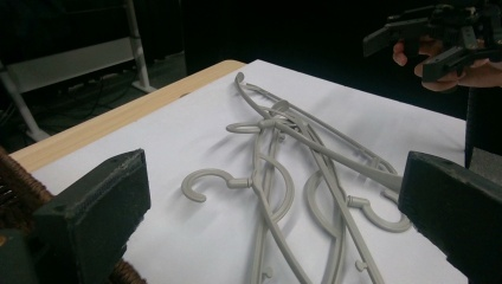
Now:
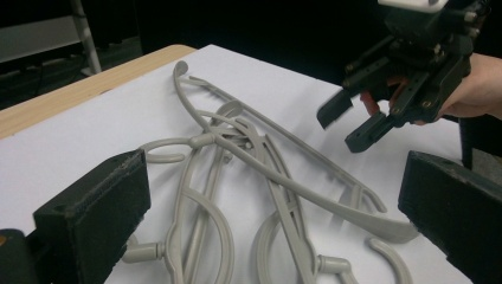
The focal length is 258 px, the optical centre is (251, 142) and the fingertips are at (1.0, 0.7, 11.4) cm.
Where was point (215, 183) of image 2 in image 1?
[275, 153]
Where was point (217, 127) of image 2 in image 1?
[273, 117]
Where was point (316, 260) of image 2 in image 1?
[346, 199]
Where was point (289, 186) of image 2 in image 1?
[328, 154]
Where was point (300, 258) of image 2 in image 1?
[336, 195]
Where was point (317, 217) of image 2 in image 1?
[347, 175]
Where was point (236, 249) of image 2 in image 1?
[295, 187]
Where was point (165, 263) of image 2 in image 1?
[253, 189]
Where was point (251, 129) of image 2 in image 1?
[297, 120]
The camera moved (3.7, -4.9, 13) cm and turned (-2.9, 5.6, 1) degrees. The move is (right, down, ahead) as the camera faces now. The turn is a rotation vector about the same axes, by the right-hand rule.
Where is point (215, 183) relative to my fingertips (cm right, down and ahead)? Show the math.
Same point in image 1: (275, 153)
Lens distortion: small
Without the rotation = (275, 153) rotated by (2.9, -5.6, -1) degrees = (250, 140)
Shift in y = 140 - 183 = -43 px
Pixels from centre = 140 - 142 = -2 px
Depth = (focal length · move down - pixels from centre · move ahead) / shift = (258 · (-4.9) - (-2) · 13) / (-43) = (-1264.2 - (-26)) / (-43) = -1238.2 / (-43) = 28.8 cm
Right of the camera = (x - centre x) · depth / focal length = (215 - 251) · 28.8 / 258 = -4.0 cm
Down from the camera = (y - centre y) · depth / focal length = (183 - 142) · 28.8 / 258 = 4.6 cm
From the fingertips = (right, down, depth) - fingertips = (-4.0, 4.6, 28.8) - (1.0, 0.7, 11.4) = (-5.0, 3.9, 17.4) cm
Would the fingertips close on that exact spot? no
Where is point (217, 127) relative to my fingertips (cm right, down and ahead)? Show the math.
Same point in image 1: (273, 117)
Lens distortion: small
Without the rotation = (273, 117) rotated by (2.9, -5.6, -1) degrees = (247, 104)
Shift in x = 247 - 217 = 30 px
Pixels from centre = 247 - 251 = -4 px
Depth = (focal length · move right - pixels from centre · move ahead) / shift = (258 · 3.7 - (-4) · 13) / 30 = (954.6 - (-52)) / 30 = 1006.6 / 30 = 33.6 cm
Right of the camera = (x - centre x) · depth / focal length = (217 - 251) · 33.6 / 258 = -4.4 cm
Down from the camera = (y - centre y) · depth / focal length = (127 - 142) · 33.6 / 258 = -2.0 cm
From the fingertips = (right, down, depth) - fingertips = (-4.4, -2.0, 33.6) - (1.0, 0.7, 11.4) = (-5.4, -2.7, 22.2) cm
Would the fingertips close on that exact spot? no
